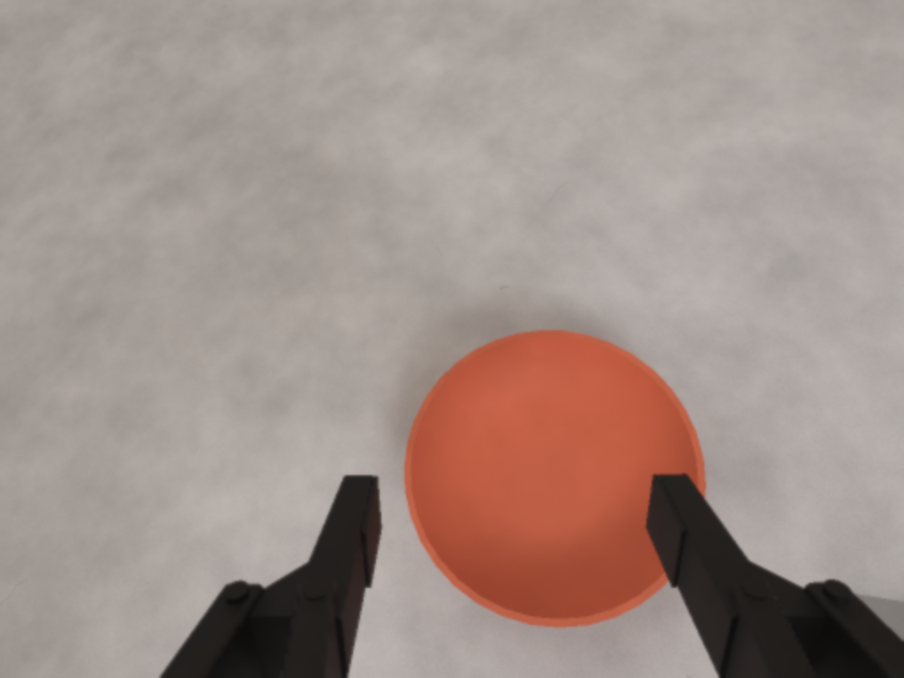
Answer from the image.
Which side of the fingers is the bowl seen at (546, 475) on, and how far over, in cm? 2.7 centimeters to the right
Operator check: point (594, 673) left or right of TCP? right
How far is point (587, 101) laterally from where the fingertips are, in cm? 6.8 centimeters to the right
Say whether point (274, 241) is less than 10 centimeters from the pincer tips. no
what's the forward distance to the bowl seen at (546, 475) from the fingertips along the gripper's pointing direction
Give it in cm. around 10.7 centimeters
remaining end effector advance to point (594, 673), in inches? around 1.9 inches
